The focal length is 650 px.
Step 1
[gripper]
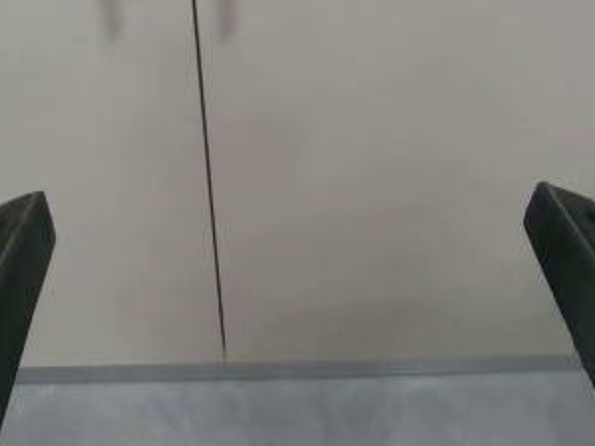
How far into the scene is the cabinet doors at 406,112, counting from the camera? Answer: Close to 47.9cm.
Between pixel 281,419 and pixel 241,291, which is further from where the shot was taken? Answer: Pixel 281,419 is the farther one.
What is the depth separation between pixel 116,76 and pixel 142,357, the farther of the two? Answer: 20.9cm behind.
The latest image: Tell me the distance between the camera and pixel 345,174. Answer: It's roughly 51.0cm from the lens.
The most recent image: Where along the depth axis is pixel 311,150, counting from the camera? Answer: About 49.2cm from the camera.
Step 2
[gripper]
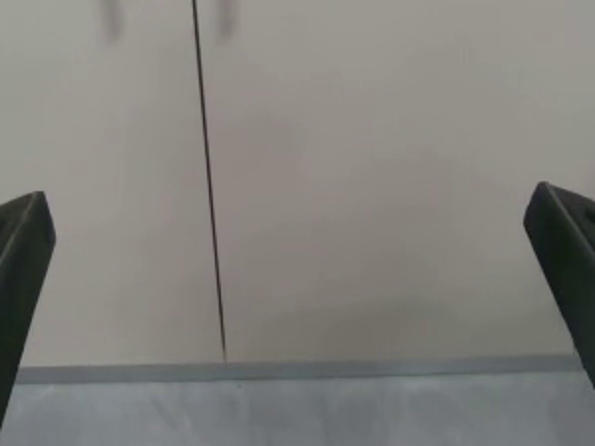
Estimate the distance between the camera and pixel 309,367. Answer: Estimated at 75.6cm.
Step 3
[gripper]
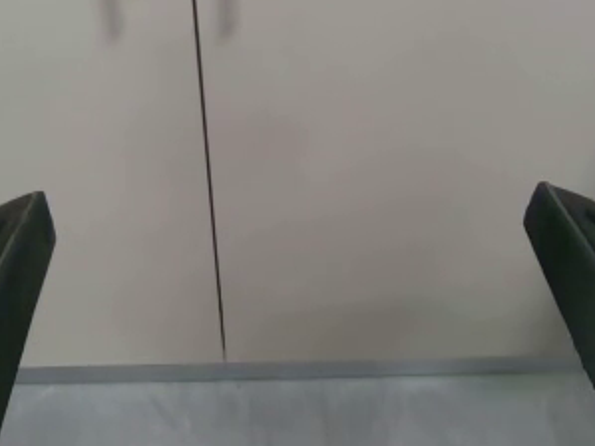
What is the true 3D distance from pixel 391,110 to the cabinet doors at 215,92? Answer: I get 12.7cm.
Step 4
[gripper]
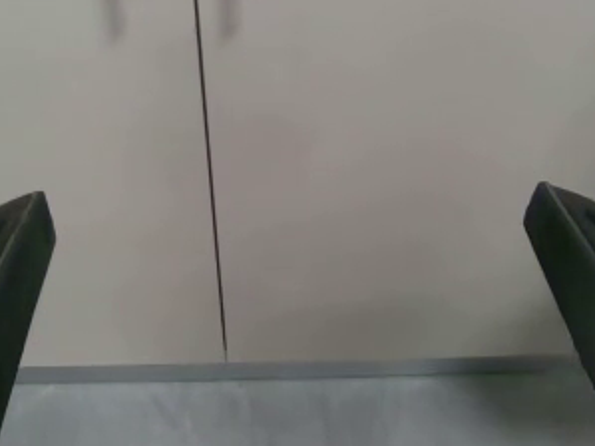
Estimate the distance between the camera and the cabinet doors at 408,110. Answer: Close to 47.7cm.
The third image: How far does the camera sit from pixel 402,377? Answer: I'd estimate 77.3cm.
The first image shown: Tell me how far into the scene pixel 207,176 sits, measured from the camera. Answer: Roughly 49.6cm from the viewpoint.
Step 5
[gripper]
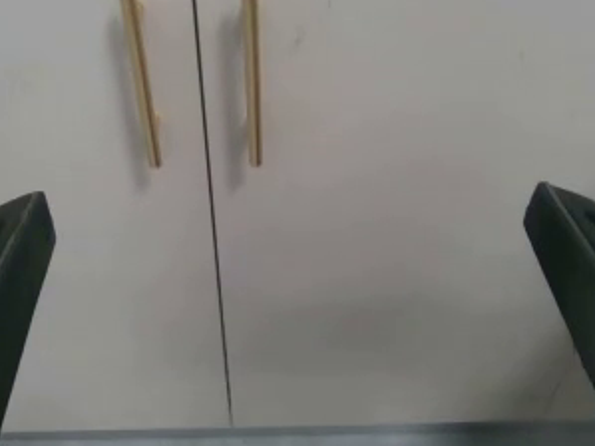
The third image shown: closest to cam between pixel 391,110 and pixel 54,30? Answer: Pixel 54,30, I think.
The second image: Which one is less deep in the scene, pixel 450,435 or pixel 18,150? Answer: Looks like pixel 18,150.
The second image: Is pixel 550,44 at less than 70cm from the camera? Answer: yes
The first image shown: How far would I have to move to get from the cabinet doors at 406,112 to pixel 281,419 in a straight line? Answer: Just about 40.0cm.
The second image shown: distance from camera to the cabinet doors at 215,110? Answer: 45.8cm, roughly.
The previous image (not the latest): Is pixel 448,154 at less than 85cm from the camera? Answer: yes
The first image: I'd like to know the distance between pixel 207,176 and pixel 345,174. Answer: Somewhere around 10.6cm.
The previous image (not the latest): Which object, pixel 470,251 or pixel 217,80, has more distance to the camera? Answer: I think pixel 470,251.
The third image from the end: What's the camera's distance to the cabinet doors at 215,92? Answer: About 44.9cm.
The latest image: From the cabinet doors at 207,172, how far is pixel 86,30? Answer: Looks like 14.1cm.
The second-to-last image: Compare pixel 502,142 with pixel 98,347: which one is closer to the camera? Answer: I'd say pixel 502,142.
